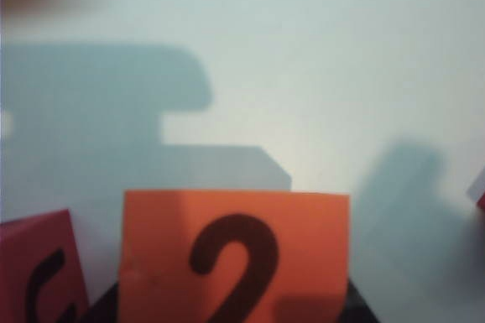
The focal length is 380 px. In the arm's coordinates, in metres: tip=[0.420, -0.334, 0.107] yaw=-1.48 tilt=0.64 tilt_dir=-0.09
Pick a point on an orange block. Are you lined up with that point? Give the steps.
Orange block: at (215, 256)
Spot straight below the gripper: (238, 275)
Gap right in the image ≈ -0.006 m
Gap up in the image ≈ 0.008 m
Image right, in the arm's axes = (cos(yaw), sin(yaw)) = (cos(-1.48), sin(-1.48)) = (0.091, -0.996)
Image up, in the arm's axes = (-sin(yaw), cos(yaw)) = (0.996, 0.091)
Move = gap right · image right + gap up · image up = -0.006 · (0.091, -0.996) + 0.008 · (0.996, 0.091) = (0.007, 0.007) m
Target = tip + move = (0.420, -0.334) + (0.007, 0.007) = (0.427, -0.327) m
Length of the move = √(0.007² + 0.007²) = 0.010 m
Lined up (within 0.02 m)? 0.010 < 0.02, so yes
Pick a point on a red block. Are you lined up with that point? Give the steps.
Red block: at (42, 280)
Spot straight below the gripper: (238, 275)
Gap right in the image ≈ -0.057 m
Gap up in the image ≈ -0.009 m
Image right, in the arm's axes = (cos(yaw), sin(yaw)) = (cos(-1.48), sin(-1.48)) = (0.091, -0.996)
Image up, in the arm's axes = (-sin(yaw), cos(yaw)) = (0.996, 0.091)
Move = gap right · image right + gap up · image up = -0.057 · (0.091, -0.996) + (-0.009) · (0.996, 0.091) = (-0.014, 0.056) m
Target = tip + move = (0.420, -0.334) + (-0.014, 0.056) = (0.406, -0.278) m
Length of the move = √((-0.014)² + 0.056²) = 0.058 m
Lined up (within 0.02 m)? 0.058 ≥ 0.02, so no
